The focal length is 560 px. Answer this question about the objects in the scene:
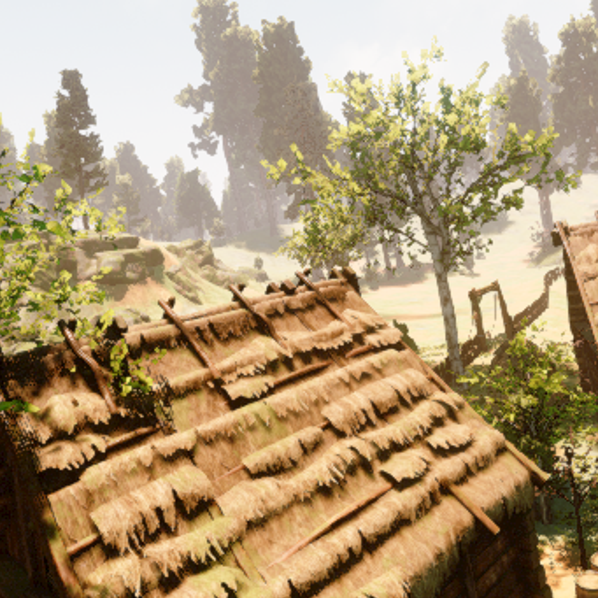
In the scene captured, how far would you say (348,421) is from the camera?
36.0 feet

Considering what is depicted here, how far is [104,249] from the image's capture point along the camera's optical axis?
5039cm

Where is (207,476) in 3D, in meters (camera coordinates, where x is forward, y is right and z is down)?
(9.43, -1.42, 2.74)

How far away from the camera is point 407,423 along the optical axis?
37.7ft

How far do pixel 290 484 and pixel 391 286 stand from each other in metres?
71.3

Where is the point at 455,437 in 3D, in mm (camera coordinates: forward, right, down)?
(11430, 3114, 2677)

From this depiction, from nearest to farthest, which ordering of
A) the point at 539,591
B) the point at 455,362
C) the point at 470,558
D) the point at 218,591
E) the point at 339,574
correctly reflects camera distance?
the point at 218,591 < the point at 339,574 < the point at 470,558 < the point at 539,591 < the point at 455,362

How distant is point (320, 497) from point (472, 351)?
24.5 meters

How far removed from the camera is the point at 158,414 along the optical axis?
9905 millimetres

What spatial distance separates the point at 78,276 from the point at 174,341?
4007 cm

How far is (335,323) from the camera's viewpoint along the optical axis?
1322cm

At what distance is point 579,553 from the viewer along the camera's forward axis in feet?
49.3

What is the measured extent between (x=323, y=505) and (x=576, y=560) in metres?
8.68

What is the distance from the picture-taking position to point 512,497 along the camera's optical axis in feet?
36.8

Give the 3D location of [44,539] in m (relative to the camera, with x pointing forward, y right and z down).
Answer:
(8.05, -3.31, 3.09)

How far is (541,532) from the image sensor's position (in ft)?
53.6

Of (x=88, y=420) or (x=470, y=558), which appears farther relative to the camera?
(x=470, y=558)

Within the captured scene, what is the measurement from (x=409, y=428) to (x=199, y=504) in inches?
174

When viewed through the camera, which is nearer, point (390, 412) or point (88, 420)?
point (88, 420)

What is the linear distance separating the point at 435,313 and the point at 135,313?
28.2 m

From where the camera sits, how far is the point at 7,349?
119 ft

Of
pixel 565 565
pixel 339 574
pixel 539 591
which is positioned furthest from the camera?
pixel 565 565

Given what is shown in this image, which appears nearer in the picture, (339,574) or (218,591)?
(218,591)
